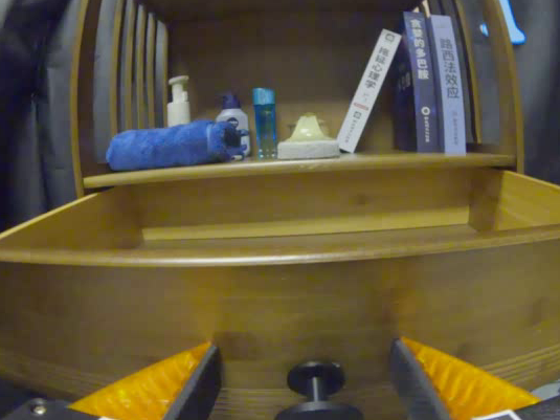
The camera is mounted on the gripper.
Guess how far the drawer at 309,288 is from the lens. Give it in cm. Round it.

13 cm

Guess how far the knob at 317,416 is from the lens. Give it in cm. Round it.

11 cm

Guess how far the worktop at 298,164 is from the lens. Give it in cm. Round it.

36 cm

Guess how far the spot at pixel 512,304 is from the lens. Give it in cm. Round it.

13 cm

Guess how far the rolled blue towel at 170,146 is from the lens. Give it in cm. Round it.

40 cm

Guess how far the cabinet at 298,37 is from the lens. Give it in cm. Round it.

64 cm

